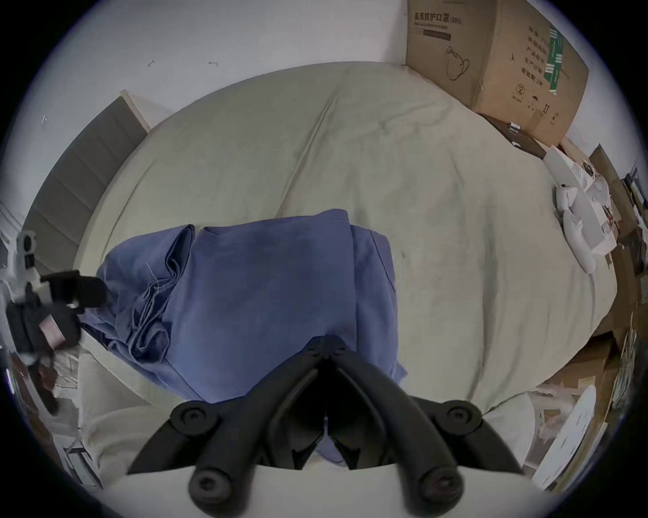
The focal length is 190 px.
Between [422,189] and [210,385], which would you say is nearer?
[210,385]

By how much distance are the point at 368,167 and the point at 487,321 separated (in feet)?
0.728

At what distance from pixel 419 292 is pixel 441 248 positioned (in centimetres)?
5.4

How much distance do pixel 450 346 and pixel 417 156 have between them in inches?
9.48

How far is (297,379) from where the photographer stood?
6.5 centimetres

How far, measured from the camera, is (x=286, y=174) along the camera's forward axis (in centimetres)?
23.0

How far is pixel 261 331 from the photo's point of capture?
144 millimetres

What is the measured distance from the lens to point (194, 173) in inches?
10.69

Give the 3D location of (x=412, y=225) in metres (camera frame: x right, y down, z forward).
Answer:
(0.091, -0.035, 0.182)

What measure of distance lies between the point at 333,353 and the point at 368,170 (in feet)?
0.699

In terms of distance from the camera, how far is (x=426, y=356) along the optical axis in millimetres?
133

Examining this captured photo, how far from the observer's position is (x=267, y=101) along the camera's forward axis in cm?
37.1

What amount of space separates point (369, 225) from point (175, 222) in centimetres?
27.3

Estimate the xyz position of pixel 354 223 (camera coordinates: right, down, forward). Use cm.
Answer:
(3.1, -3.6, 19.0)

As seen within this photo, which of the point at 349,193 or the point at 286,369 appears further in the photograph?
the point at 349,193

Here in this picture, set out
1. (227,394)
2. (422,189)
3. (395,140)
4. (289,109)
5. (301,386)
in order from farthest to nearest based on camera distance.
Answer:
(289,109) → (395,140) → (422,189) → (227,394) → (301,386)

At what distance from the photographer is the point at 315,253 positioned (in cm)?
16.3

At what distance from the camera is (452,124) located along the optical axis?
0.865 feet

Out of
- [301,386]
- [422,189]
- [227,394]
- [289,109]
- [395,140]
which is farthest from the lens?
[289,109]

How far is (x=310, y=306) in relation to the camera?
0.146 m

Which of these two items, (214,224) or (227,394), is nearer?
(227,394)

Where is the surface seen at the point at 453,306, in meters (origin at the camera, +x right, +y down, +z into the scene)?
(0.118, 0.043, 0.146)
